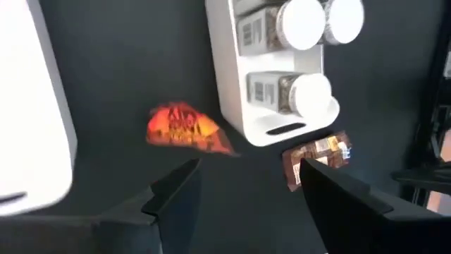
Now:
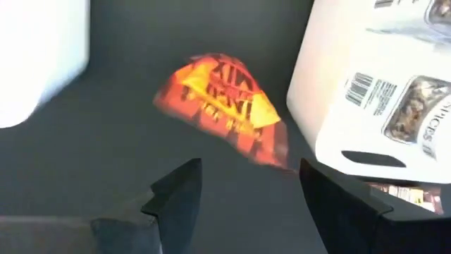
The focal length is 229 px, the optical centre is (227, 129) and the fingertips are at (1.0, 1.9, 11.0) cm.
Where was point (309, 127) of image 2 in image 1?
[238, 125]
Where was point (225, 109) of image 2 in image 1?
[184, 133]
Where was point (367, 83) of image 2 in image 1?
[261, 88]
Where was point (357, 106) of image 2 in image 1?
[262, 102]
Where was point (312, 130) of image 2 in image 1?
[240, 126]
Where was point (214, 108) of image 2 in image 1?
[177, 135]
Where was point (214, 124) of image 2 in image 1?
[182, 142]
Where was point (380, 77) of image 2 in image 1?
[265, 83]
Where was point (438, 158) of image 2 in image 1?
[304, 114]
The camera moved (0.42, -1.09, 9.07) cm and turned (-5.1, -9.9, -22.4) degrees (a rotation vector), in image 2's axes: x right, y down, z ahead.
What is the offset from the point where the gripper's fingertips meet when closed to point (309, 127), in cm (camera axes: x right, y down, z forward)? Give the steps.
Match in image 1: (238, 125)
Lens distortion: small
Without the rotation = (238, 125) rotated by (5.1, 9.9, 22.4) degrees = (282, 117)
Disparity in x = 282 - 309 = -27 px
Pixels from centre = 282 - 227 = 55 px
Depth = (focal length × move right - pixels from centre × move ahead) / disparity = (229 × 0.42 - 55 × 9.07) / (-27) = (96.18 - 498.85) / (-27) = -402.67 / (-27) = 14.9 cm
Right of the camera = (x - centre x) × depth / focal length = (309 - 227) × 14.9 / 229 = 5.3 cm
Down from the camera = (y - centre y) × depth / focal length = (127 - 129) × 14.9 / 229 = -0.1 cm
Offset = (right, down, depth) - fingertips = (5.3, -0.1, 14.9) - (1.0, 1.9, 11.0) = (4.3, -2.0, 3.9) cm
Between the fingers? no
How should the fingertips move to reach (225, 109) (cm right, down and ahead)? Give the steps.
Match in image 1: (184, 133)
Lens distortion: small
Without the rotation = (184, 133) rotated by (5.1, 9.9, 22.4) degrees = (229, 104)
Disparity in y = 104 - 109 = -5 px, too small to triangulate
Estimated depth ≈ 11.6 cm
Right of the camera = (x - centre x) × depth / focal length = (225 - 227) × 11.6 / 229 = -0.1 cm
Down from the camera = (y - centre y) × depth / focal length = (109 - 129) × 11.6 / 229 = -1.0 cm
Offset = (right, down, depth) - fingertips = (-0.1, -1.0, 11.6) - (1.0, 1.9, 11.0) = (-1.1, -2.9, 0.6) cm
Between the fingers? no
